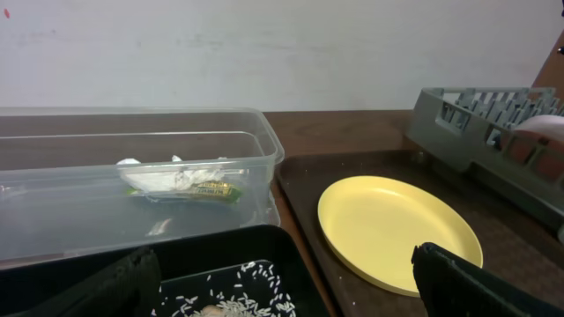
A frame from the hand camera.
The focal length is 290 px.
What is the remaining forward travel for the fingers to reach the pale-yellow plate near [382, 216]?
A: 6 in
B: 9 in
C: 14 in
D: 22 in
B
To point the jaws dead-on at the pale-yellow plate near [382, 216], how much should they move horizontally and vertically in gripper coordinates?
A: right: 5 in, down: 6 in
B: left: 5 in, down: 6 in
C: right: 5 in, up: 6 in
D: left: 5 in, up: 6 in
A
